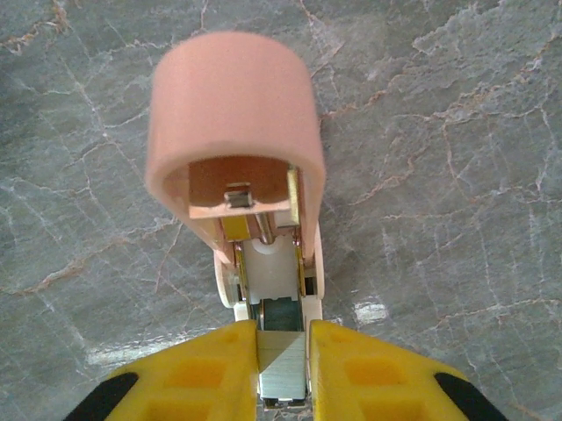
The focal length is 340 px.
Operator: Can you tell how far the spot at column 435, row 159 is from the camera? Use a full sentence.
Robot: From the viewpoint of this photo, the spot at column 435, row 159 is 10.5 centimetres away.
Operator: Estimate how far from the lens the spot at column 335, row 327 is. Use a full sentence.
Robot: Relative to the camera, the spot at column 335, row 327 sits at a depth of 8.4 centimetres.
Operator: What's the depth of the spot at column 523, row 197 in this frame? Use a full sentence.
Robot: The range from the camera to the spot at column 523, row 197 is 10.8 centimetres.
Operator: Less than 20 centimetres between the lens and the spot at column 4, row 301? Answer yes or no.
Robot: Yes
